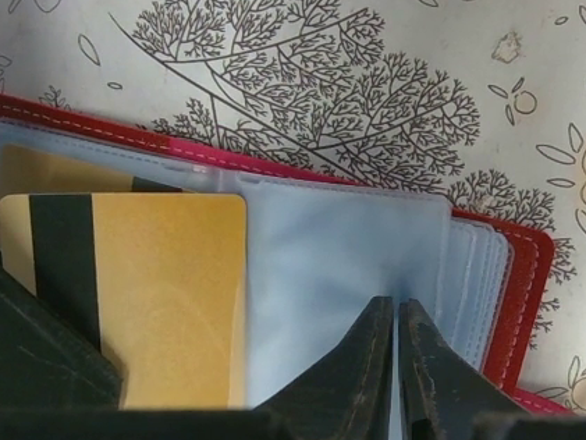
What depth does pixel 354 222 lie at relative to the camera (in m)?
0.147

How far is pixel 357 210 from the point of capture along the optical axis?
14.6 cm

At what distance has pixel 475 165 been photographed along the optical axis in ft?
0.479

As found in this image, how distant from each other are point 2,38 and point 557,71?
0.144 meters

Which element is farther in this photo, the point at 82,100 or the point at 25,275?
the point at 82,100

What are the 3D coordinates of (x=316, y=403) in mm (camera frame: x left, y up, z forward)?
(-3, -25, 82)

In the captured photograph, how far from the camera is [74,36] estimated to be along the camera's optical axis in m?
0.169

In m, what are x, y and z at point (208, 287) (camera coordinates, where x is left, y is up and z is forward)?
(0.020, -0.017, 0.155)

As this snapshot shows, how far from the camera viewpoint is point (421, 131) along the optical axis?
5.85 inches

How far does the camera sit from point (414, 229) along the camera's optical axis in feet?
0.473

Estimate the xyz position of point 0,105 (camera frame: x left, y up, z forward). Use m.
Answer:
(0.076, 0.030, 0.176)

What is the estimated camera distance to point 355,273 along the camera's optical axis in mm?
148

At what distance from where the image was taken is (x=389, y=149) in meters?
0.151

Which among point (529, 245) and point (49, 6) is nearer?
point (529, 245)

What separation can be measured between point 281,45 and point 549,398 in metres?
0.114

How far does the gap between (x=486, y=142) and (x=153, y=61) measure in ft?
0.288

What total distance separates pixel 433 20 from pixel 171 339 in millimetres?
102

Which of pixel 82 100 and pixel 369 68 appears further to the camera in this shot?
pixel 82 100

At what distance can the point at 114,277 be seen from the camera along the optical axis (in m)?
0.153

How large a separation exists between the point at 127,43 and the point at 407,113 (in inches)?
2.94
